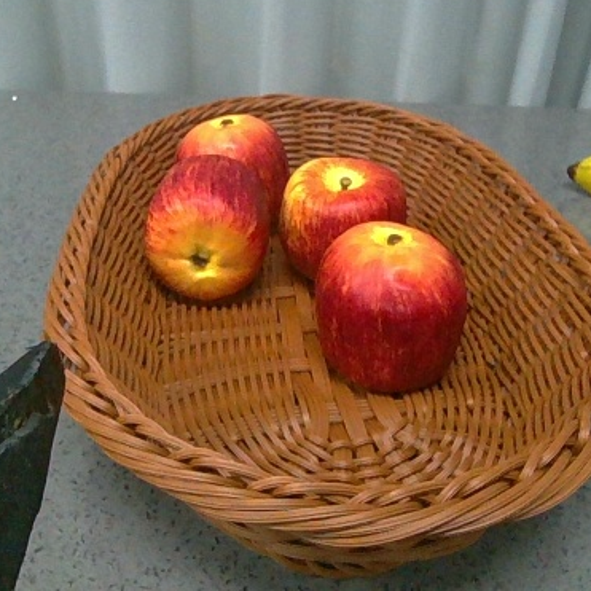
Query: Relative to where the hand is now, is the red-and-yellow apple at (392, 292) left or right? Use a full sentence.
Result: From the hand's current position, the red-and-yellow apple at (392, 292) is to the right.
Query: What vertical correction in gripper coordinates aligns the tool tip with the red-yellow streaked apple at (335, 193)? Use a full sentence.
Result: The TCP, moving up or down in the end effector's frame to center on the red-yellow streaked apple at (335, 193), needs to go 8.5 cm down.
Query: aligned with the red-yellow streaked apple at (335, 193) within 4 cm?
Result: No.
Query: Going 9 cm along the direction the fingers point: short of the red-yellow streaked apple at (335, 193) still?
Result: Yes.
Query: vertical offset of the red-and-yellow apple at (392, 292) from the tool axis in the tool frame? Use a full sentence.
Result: The TCP, moving up or down in gripper coordinates to center on the red-and-yellow apple at (392, 292), needs to go 8.6 cm down.
